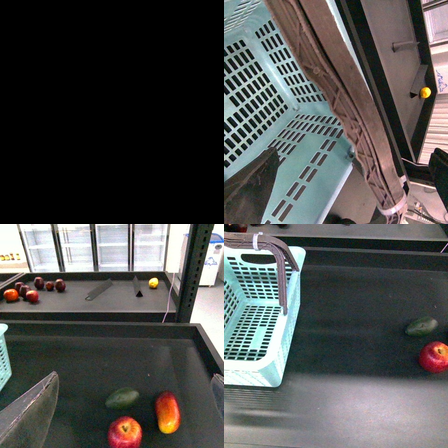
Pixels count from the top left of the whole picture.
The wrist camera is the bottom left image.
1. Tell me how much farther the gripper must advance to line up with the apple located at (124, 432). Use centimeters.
Around 17.6 centimeters to go.
